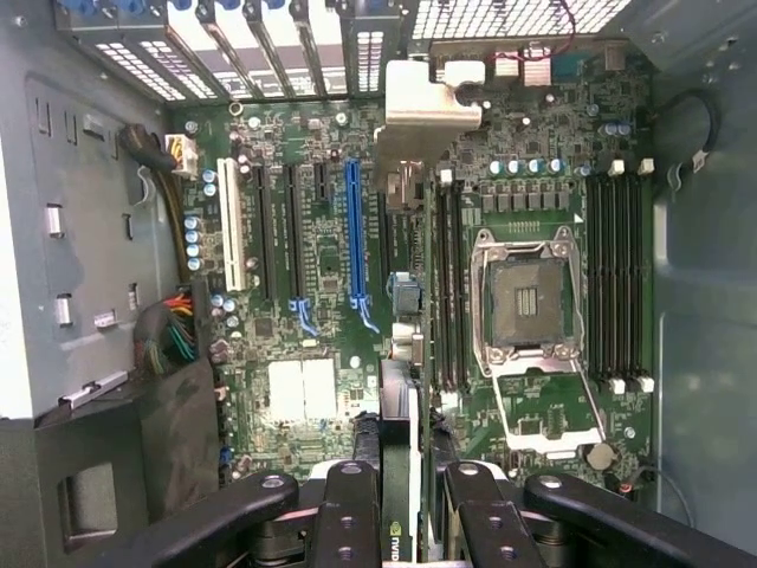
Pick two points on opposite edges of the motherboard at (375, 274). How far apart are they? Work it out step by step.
Real size ≈ 30.5 cm
Edge pixels: (207, 279), (649, 267)
Size in pixels = √((649 - 207)² + (279 - 267)²) = 442 px
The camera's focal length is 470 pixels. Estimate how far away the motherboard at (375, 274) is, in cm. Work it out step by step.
Depth = focal length · real size / size in pixels = 470 · 30.5 / 442 = 32.4 cm
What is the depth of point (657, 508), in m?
0.334
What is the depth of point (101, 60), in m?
0.228
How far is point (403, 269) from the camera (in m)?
0.318
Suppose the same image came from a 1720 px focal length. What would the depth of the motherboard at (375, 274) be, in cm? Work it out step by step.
Depth = focal length · real size / size in pixels = 1720 · 30.5 / 442 = 118.7 cm
